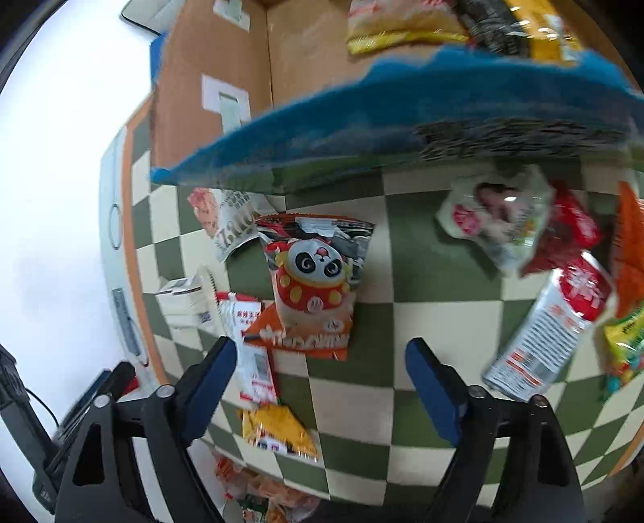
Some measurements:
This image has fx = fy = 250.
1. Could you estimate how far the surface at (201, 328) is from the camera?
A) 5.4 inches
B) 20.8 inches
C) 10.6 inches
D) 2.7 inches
C) 10.6 inches
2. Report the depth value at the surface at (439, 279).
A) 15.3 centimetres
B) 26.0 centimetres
A) 15.3 centimetres
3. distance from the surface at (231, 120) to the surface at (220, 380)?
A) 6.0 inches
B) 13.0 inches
A) 6.0 inches
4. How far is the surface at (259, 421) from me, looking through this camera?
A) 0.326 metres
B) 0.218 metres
B) 0.218 metres
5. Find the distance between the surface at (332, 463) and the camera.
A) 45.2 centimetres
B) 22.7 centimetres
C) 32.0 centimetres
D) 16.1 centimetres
B) 22.7 centimetres
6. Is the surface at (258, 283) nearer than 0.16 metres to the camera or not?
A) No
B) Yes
A) No
